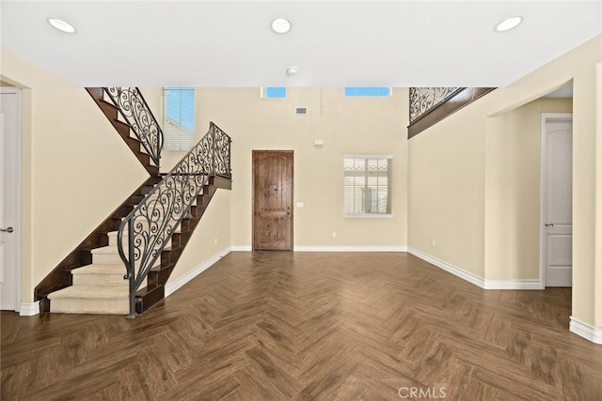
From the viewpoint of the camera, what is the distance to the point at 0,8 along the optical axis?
185cm

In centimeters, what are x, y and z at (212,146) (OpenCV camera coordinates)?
(-193, -116, 532)

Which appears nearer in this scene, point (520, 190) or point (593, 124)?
point (593, 124)

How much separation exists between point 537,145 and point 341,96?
13.9 ft

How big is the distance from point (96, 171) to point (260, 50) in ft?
9.59

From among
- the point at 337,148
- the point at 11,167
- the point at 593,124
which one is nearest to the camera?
the point at 593,124

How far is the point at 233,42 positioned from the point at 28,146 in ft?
8.30

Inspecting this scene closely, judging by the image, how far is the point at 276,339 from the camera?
88.4 inches

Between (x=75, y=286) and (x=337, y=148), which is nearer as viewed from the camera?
(x=75, y=286)

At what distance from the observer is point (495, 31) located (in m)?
2.09

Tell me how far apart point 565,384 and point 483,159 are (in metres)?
2.87

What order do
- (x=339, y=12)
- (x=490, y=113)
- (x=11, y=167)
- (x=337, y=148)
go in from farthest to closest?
(x=337, y=148) → (x=490, y=113) → (x=11, y=167) → (x=339, y=12)

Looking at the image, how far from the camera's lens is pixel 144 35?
2164 mm

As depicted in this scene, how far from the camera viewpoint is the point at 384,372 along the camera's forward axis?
1826 millimetres

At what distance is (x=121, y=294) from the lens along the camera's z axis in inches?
109

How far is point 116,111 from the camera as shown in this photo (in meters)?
3.92

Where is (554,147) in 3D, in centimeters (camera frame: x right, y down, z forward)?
(370, -77, 358)

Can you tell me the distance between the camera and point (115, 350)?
2.10 metres

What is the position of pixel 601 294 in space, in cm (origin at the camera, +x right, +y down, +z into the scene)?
(272, 85, 221)

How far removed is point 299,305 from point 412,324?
125 cm

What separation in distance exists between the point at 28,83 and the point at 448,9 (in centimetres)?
409

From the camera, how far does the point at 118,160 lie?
12.9ft

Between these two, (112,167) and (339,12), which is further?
(112,167)
